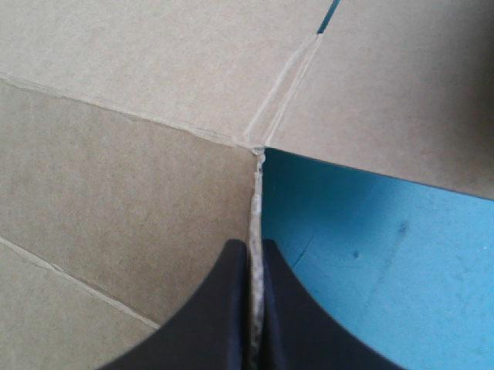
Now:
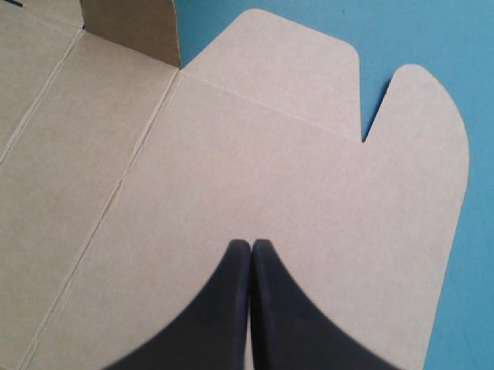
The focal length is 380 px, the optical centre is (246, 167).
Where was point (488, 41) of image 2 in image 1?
out of view
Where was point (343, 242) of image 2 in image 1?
out of view
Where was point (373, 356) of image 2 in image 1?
on the gripper
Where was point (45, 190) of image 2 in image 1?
[51, 280]
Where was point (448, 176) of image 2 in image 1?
out of view
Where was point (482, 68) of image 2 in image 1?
out of view
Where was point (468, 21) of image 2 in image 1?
out of view
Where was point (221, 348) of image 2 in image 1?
on the gripper
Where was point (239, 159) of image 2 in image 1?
hidden
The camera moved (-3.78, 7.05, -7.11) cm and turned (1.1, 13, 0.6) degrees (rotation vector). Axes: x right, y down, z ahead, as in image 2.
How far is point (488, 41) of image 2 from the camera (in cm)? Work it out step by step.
Same point in image 1: out of view, so can't triangulate
Depth: about 39.6 cm
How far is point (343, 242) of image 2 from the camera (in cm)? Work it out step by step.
Same point in image 1: out of view, so can't triangulate
Depth: about 32.0 cm
